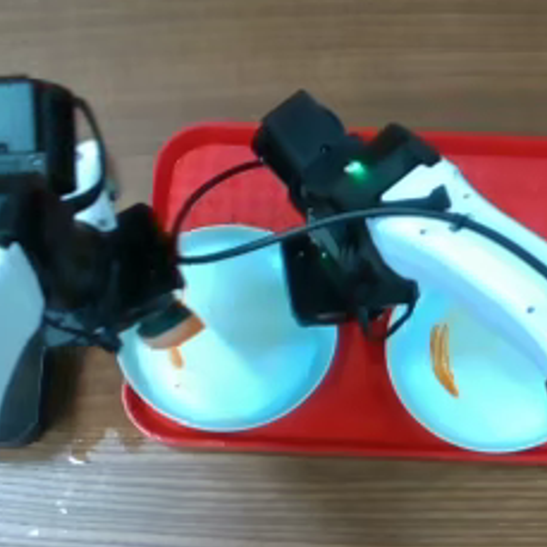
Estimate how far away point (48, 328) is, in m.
0.737
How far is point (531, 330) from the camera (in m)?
0.568
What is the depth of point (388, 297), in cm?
84.4
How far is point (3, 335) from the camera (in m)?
0.529
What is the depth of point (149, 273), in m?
0.724
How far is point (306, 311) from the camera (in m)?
0.826
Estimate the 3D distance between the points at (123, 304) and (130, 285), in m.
0.015
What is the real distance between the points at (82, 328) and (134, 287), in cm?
4.6
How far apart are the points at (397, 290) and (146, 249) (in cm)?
20.6
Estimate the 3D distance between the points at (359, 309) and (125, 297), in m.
0.188
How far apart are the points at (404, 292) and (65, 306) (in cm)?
26.7
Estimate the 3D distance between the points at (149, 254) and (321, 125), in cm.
14.4
